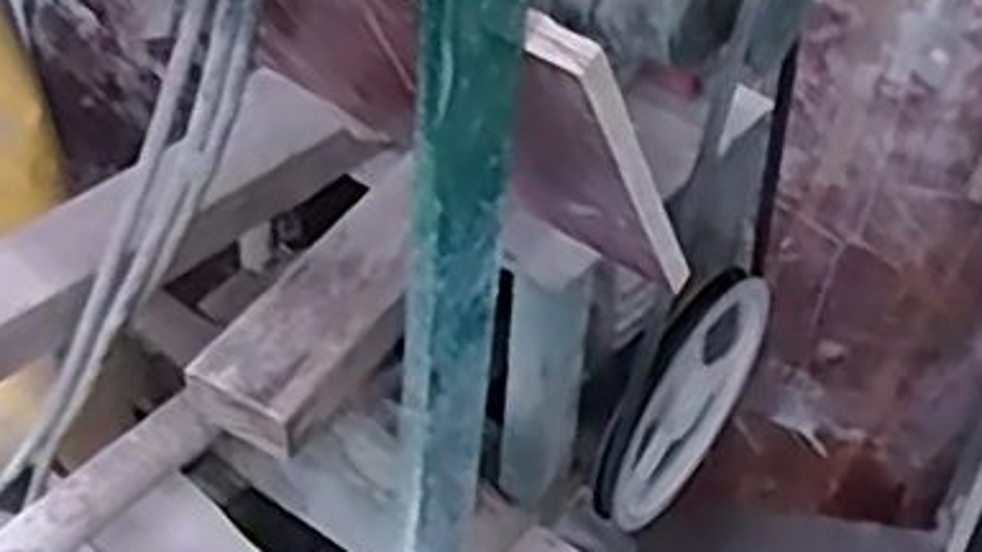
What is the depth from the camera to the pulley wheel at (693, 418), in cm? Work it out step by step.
Edge pixels: (750, 273), (618, 531)
True size parallel to the image plane ≈ 20.8 cm
Apparent size = √((750 − 618)² + (531 − 273)²) = 290 px
Focal length ≈ 1440 px
Distance = focal length × true size / apparent size = 1440 × 20.8 / 290 = 103.3 cm
